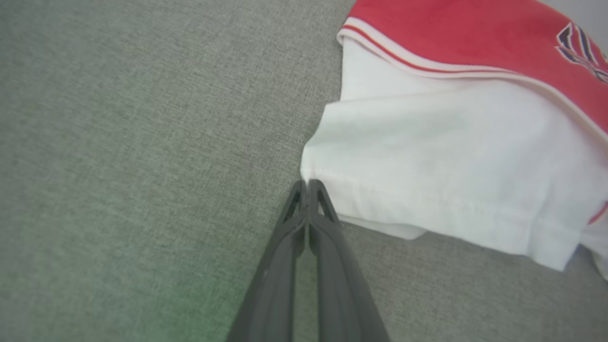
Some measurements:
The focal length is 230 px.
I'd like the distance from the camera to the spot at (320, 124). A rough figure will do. Approximately 0.11 meters.
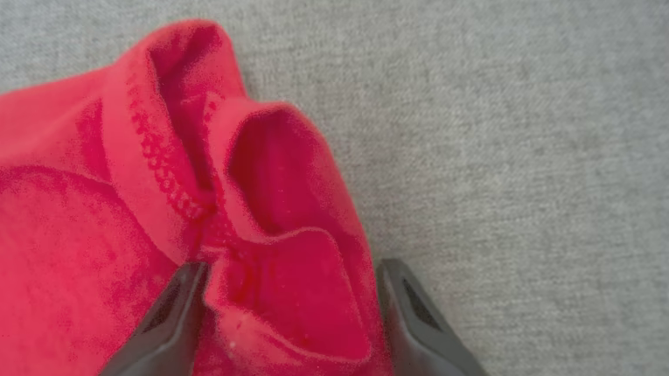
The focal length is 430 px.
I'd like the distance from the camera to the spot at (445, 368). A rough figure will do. Approximately 0.07 meters.
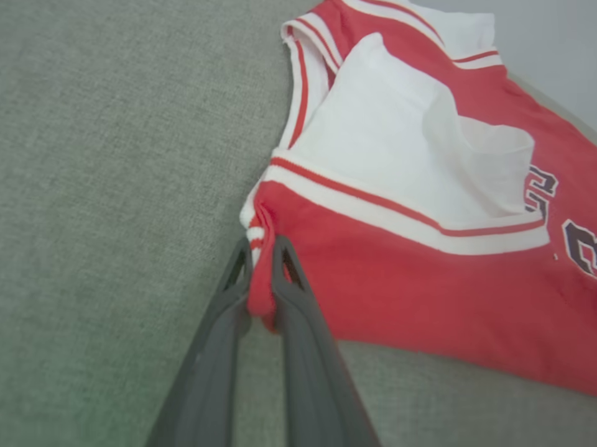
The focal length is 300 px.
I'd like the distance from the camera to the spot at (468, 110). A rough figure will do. Approximately 0.22 meters.
